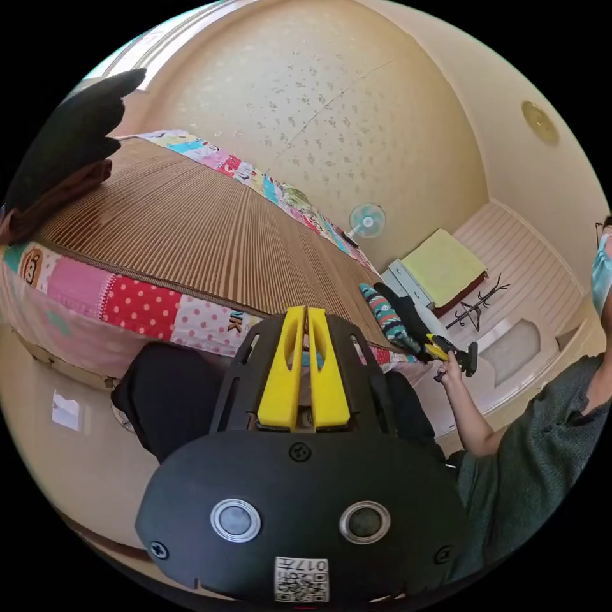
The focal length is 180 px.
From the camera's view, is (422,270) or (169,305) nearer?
(169,305)

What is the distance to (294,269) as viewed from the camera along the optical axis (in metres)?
0.640

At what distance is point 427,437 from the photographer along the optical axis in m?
0.419

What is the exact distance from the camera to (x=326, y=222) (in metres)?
1.883

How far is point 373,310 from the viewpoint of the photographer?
94.3 centimetres

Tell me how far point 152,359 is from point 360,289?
3.364ft

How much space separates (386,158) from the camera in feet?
5.115

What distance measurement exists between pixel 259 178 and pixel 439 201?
2.689 m

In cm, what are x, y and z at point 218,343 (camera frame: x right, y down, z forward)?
(-16.5, 5.8, 30.7)

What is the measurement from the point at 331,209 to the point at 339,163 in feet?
1.887

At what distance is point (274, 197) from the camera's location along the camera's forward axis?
1.173 meters

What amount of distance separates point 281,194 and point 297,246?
99.2cm

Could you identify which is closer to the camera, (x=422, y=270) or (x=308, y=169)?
(x=308, y=169)

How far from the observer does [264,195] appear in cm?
103.3

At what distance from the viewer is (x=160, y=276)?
0.836 ft

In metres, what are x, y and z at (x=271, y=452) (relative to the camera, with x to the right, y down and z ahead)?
(-0.012, 0.044, 0.045)

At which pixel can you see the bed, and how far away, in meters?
[191, 223], 0.397 meters

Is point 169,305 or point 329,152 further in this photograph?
point 329,152
